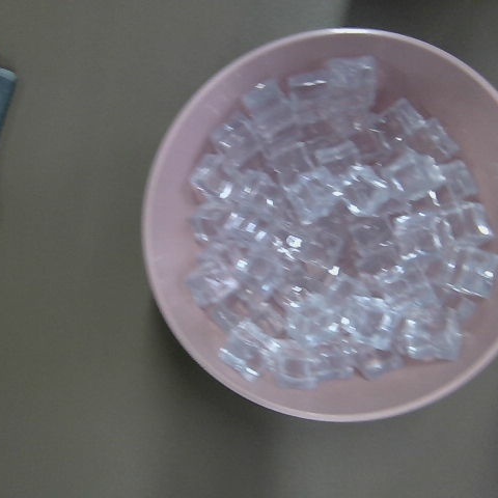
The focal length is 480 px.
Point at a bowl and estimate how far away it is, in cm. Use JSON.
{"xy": [421, 73], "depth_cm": 27.2}
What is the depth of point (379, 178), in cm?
29.4
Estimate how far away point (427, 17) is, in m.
0.341
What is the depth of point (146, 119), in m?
0.357
